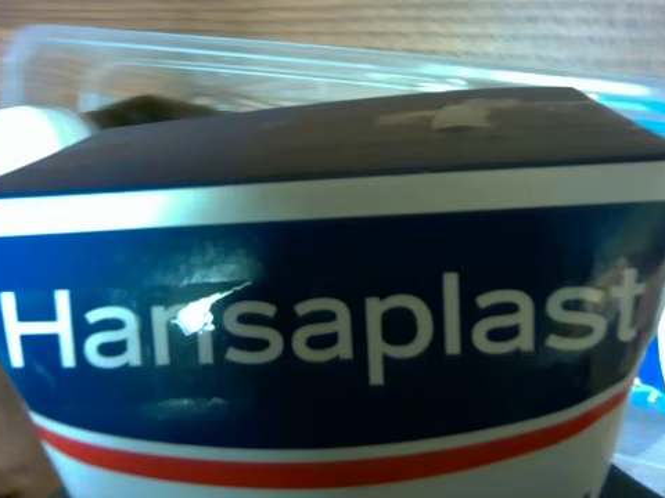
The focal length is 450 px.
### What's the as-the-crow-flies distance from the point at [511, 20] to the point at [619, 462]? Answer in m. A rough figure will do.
About 0.23 meters

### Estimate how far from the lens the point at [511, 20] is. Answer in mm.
About 206 millimeters

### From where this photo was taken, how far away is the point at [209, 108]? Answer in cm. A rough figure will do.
About 26 centimeters

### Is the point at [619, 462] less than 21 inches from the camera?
Yes

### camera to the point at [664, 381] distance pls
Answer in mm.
About 183 millimeters

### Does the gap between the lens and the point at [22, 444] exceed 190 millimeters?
Yes

